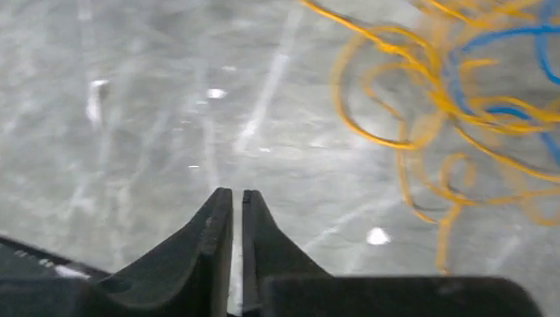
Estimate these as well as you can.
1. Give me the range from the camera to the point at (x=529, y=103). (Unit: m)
around 0.18 m
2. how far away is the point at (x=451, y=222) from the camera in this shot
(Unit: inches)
around 8 in
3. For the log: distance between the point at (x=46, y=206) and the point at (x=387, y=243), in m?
around 0.24 m
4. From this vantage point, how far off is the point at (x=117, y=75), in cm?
around 26 cm
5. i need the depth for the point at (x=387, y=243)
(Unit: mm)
around 225 mm
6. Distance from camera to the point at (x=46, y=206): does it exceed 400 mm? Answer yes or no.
no
